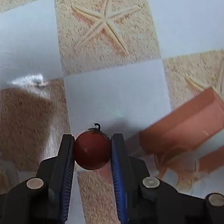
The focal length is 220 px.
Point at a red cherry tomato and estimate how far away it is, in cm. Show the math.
Location: (91, 150)
Edges: (81, 133), (104, 166)
Span in pixels = sqrt((104 - 81)^2 + (166 - 133)^2) = 40 px
Real span ≈ 2.2 cm
Depth = focal length * real span / span in pixels = 220 * 2.2 / 40 = 12.1 cm
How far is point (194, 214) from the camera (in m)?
0.07
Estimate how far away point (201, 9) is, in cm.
15.6
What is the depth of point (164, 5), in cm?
16.4
